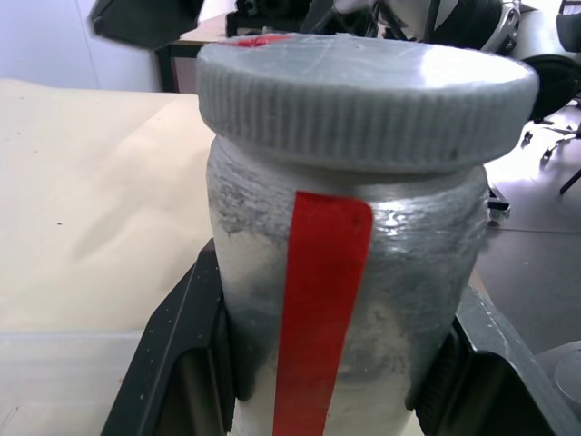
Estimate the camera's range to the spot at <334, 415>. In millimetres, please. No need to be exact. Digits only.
64
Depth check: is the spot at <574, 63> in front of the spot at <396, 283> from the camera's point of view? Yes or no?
No.
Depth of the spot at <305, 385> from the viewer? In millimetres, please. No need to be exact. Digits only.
61
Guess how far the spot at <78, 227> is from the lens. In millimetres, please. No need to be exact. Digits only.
265
